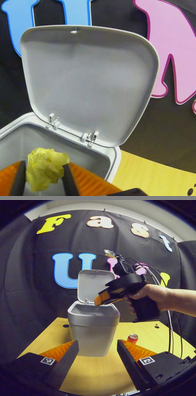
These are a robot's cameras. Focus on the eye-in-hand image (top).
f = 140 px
Prompt: Now find how far the crumpled paper at (46, 167) is from the point at (131, 156). Give it in millimeters. No need to be exact.
Response: ~506 millimeters

Prompt: What depth does the camera see the crumpled paper at (46, 167) at in millimeters? No need to be exact.
Response: ~111 millimeters

Prompt: How far is it from the point at (83, 190) over to the point at (106, 71) in millimeters? No need to be exact.
Response: ~140 millimeters

